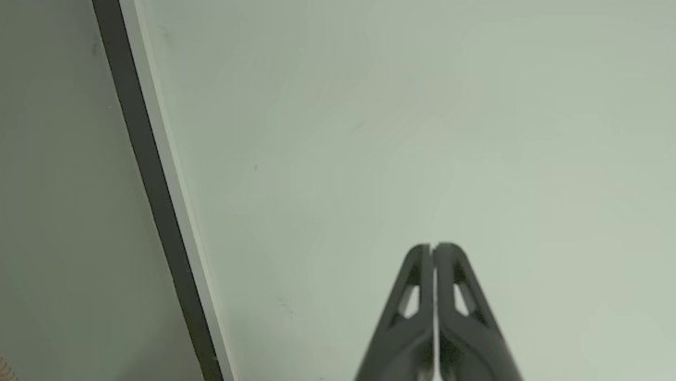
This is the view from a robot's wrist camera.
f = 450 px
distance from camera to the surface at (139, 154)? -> about 811 millimeters
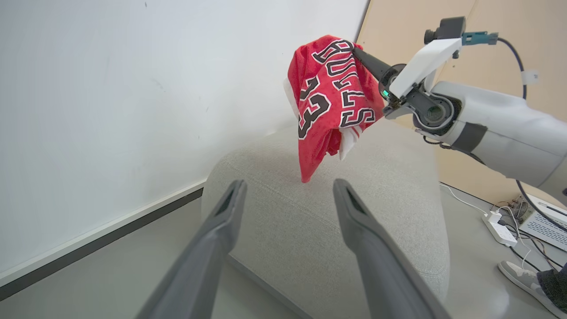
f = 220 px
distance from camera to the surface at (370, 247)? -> about 70 millimeters
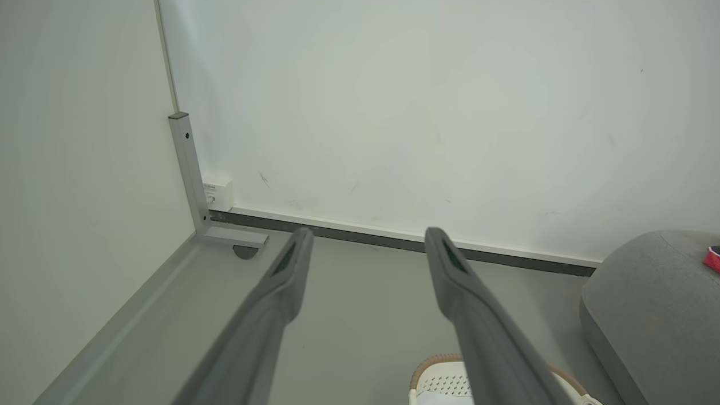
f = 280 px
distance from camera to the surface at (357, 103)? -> about 703 millimeters
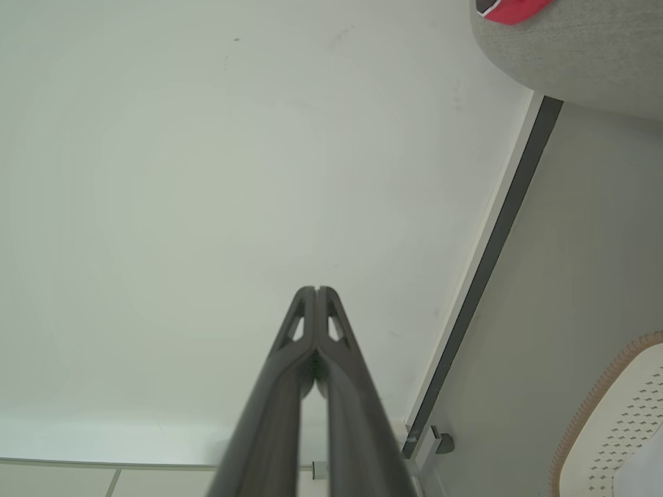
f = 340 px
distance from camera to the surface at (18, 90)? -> about 552 millimeters
